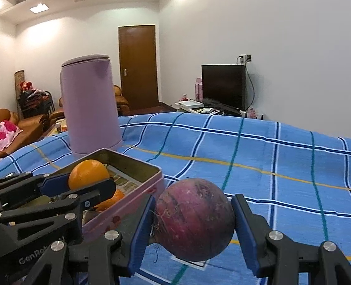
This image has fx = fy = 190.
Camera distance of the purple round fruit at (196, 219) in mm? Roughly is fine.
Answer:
Roughly 90 mm
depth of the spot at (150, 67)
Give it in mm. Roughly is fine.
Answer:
Roughly 4229 mm
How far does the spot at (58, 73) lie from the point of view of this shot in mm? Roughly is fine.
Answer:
Roughly 3466 mm
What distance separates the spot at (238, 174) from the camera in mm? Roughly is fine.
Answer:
Roughly 307 mm
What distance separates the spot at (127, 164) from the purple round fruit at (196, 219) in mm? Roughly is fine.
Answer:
Roughly 232 mm
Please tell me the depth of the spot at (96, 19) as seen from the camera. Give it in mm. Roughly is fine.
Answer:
Roughly 3388 mm
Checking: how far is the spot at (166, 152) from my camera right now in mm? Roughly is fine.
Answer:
Roughly 404 mm
